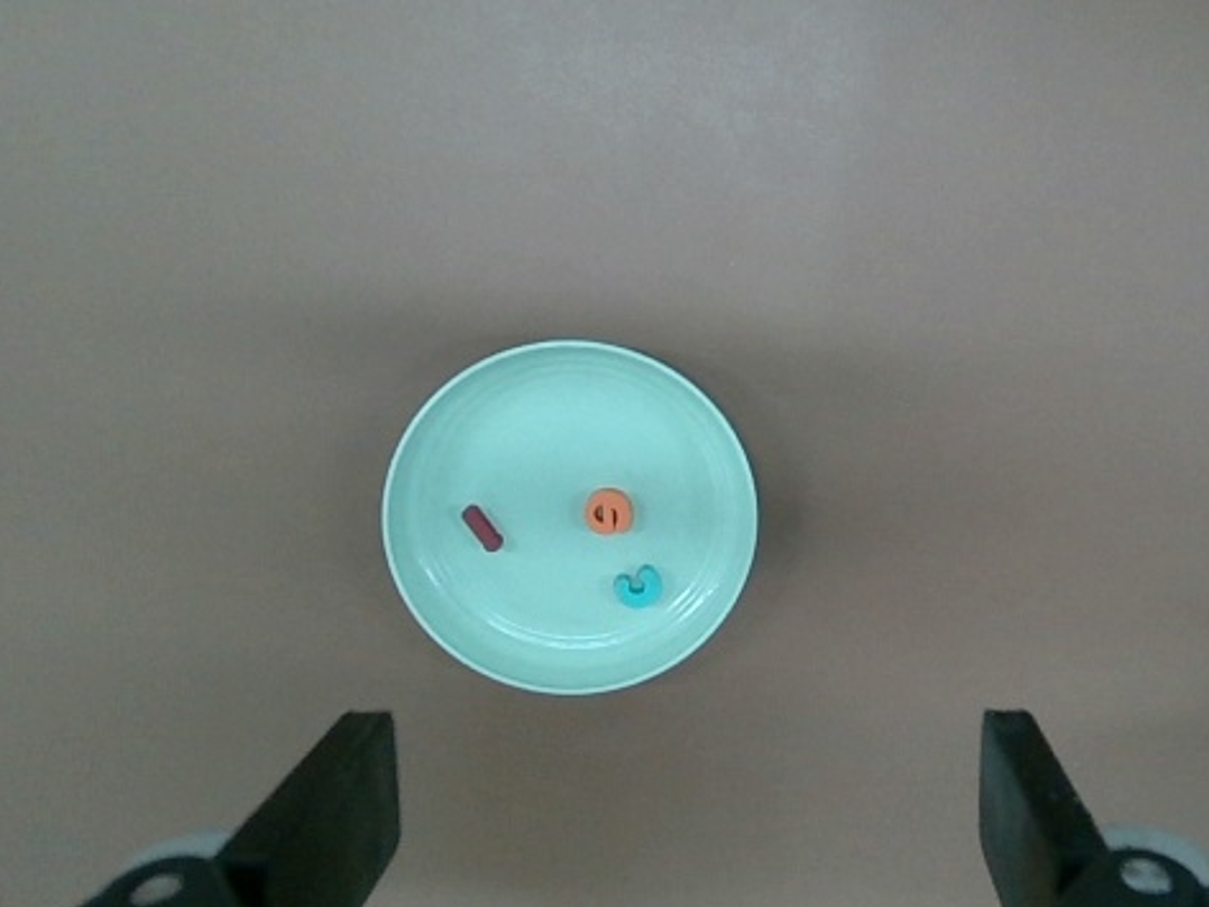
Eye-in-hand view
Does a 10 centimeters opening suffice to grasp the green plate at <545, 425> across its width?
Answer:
no
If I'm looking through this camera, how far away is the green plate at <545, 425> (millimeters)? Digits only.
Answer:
539
